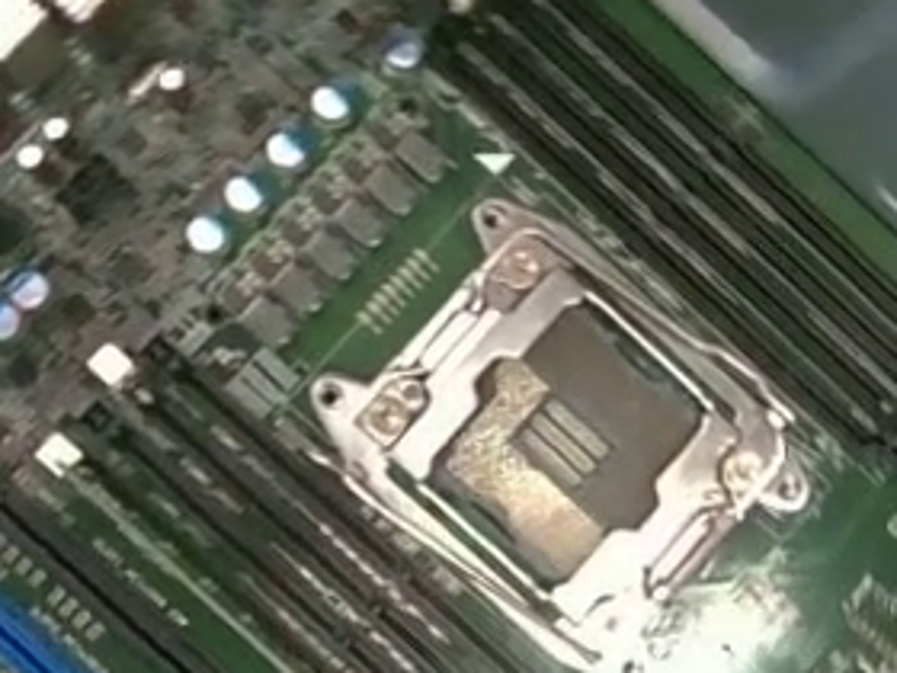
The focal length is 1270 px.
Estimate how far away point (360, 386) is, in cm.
29.0
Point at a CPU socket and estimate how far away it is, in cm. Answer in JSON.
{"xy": [559, 440], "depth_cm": 29.4}
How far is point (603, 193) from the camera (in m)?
0.293
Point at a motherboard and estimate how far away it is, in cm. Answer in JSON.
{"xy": [392, 418], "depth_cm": 28.8}
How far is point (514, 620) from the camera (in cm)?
29.3
